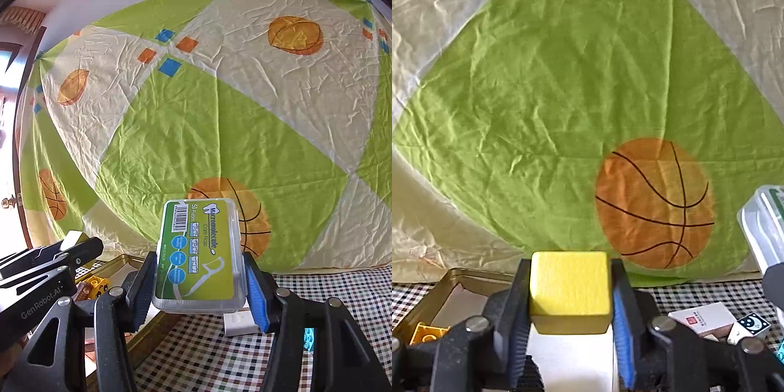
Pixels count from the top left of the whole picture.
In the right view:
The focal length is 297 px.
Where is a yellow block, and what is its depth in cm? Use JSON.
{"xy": [570, 291], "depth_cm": 9.6}
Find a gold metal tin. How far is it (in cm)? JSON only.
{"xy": [465, 281], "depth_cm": 33.3}
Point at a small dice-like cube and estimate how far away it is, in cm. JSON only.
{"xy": [754, 325], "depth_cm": 25.9}
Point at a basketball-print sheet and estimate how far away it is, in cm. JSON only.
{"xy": [555, 80], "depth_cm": 27.5}
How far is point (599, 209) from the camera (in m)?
0.315
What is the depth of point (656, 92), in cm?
28.7
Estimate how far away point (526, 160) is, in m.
0.298
